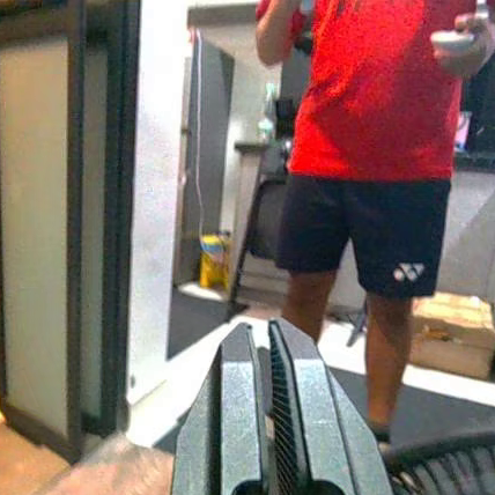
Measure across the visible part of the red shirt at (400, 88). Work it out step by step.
Physical size: about 29.3 cm
Edges: (311, 76), (460, 97)
Size in the image = sqrt((460 - 311)^2 + (97 - 76)^2) = 150 px
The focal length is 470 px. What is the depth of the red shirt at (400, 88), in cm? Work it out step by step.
Depth = focal length * physical size / size in the image = 470 * 29.3 / 150 = 91.8 cm
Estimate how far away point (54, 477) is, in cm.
101.2
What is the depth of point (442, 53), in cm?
79.2
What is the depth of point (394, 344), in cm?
105.3
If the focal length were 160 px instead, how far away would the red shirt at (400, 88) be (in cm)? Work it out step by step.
Depth = focal length * physical size / size in the image = 160 * 29.3 / 150 = 31.3 cm
